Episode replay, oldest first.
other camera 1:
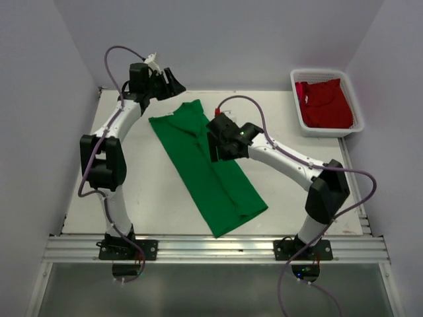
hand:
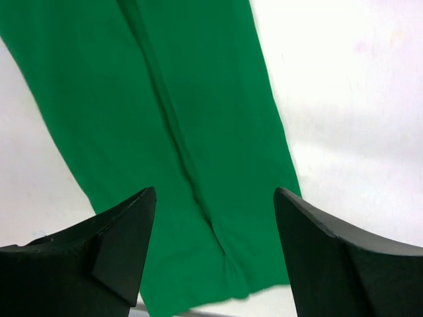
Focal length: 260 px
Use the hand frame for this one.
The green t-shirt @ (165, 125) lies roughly 13.7 cm from the fingertips.
